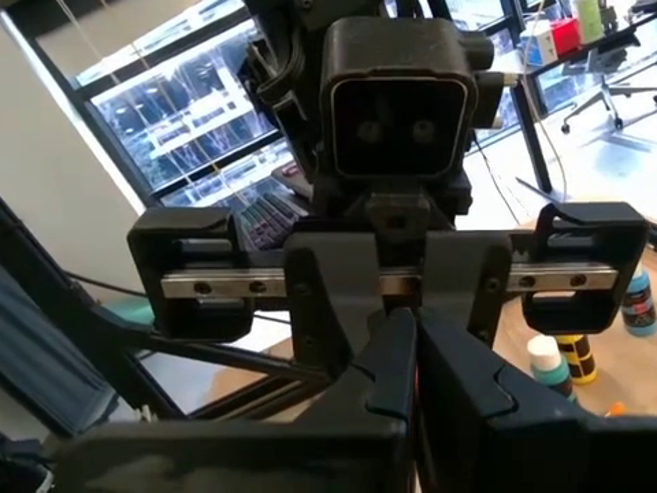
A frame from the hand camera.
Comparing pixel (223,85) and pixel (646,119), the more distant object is pixel (223,85).
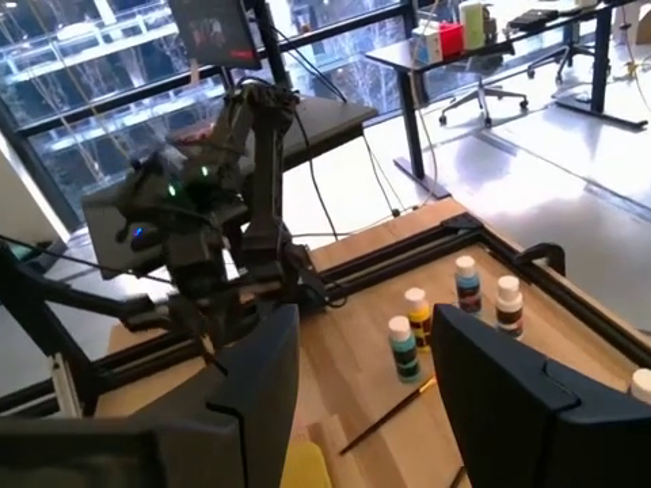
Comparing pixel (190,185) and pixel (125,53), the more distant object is pixel (125,53).
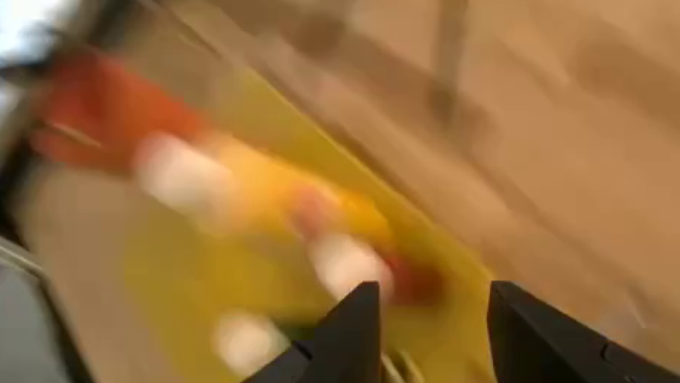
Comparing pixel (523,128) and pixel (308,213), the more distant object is pixel (523,128).
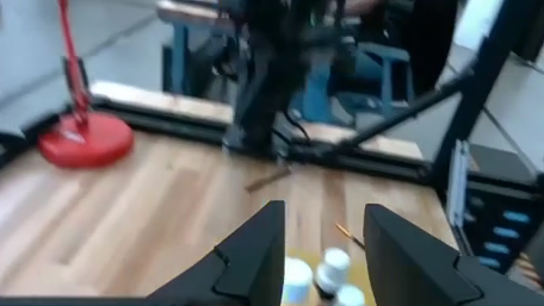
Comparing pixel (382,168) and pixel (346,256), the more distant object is pixel (382,168).
